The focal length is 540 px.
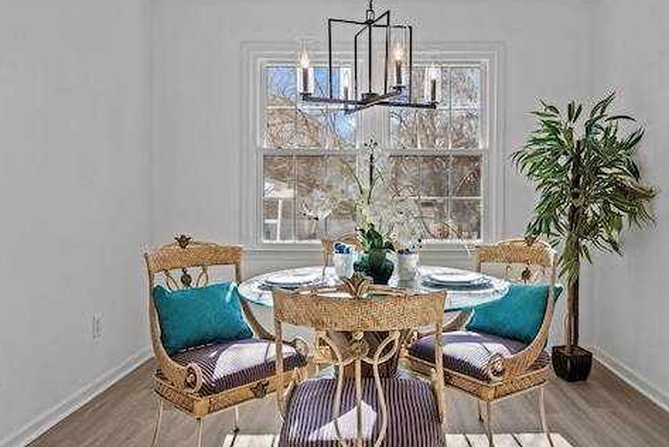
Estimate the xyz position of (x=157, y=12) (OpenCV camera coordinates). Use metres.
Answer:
(-1.33, -1.60, 4.13)

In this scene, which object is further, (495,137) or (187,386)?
(495,137)

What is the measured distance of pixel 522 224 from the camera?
4008mm

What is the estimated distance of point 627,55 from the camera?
3455 mm

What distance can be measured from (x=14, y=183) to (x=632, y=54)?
3.68m

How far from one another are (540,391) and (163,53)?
3481mm

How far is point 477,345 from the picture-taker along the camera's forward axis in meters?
2.41

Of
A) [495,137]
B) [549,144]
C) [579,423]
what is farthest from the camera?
[495,137]

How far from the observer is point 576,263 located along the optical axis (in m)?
3.29

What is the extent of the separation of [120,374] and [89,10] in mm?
2327

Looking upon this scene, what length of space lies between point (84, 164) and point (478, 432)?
2698 mm

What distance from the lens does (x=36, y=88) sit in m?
2.87

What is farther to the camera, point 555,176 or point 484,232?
point 484,232

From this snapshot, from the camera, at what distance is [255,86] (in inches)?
163

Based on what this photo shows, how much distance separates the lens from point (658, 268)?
10.1 ft

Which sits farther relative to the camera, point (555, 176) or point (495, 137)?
point (495, 137)

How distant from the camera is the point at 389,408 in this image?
1717mm

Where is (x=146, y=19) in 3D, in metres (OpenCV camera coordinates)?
(-1.39, -1.52, 4.07)

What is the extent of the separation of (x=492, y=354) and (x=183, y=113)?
9.67 ft

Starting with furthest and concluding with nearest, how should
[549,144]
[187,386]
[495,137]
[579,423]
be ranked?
[495,137] > [549,144] > [579,423] > [187,386]

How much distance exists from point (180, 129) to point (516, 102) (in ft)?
8.40

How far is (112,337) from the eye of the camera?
369cm

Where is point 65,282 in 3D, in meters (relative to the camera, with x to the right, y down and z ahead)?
(-1.49, 0.32, 3.15)
